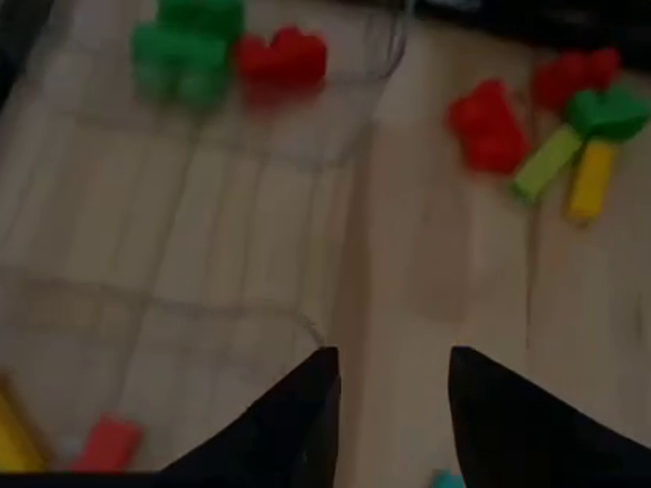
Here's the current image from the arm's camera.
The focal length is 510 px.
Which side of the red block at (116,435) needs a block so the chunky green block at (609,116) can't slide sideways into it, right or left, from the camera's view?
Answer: Right.
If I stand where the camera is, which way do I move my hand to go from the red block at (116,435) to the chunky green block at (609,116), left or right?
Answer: Right.
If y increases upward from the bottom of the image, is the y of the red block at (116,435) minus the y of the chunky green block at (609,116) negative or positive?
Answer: Negative.
